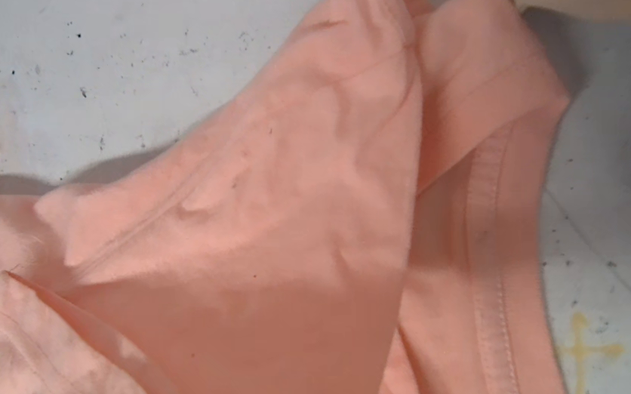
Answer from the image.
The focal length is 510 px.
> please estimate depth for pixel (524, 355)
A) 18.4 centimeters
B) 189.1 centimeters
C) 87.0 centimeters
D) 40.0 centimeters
A
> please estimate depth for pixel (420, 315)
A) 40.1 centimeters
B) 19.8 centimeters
B
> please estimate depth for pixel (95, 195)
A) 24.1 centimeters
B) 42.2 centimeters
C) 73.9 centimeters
A
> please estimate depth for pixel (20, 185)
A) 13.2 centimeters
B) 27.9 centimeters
B
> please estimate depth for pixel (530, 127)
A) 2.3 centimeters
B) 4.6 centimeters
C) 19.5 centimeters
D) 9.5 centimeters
C
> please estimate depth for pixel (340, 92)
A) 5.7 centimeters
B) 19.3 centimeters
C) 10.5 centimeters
B
